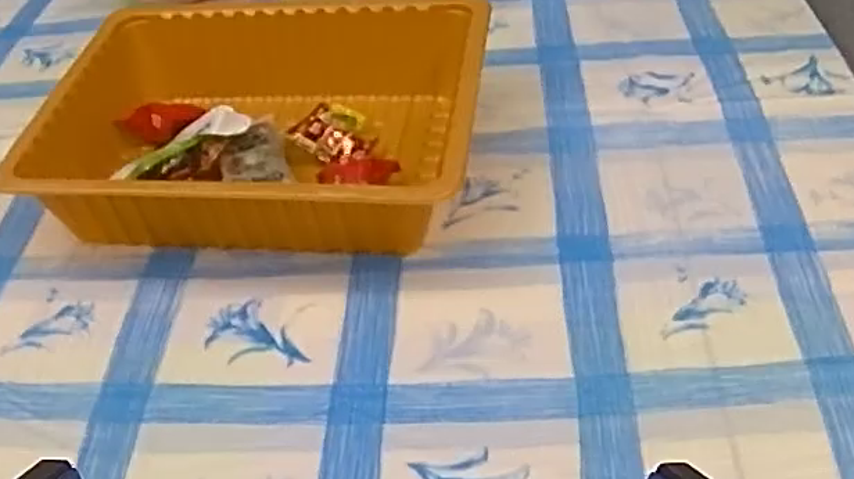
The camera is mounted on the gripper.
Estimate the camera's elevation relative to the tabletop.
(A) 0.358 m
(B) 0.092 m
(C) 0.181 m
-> (A)
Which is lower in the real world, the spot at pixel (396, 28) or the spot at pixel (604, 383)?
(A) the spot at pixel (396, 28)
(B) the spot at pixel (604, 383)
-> (B)
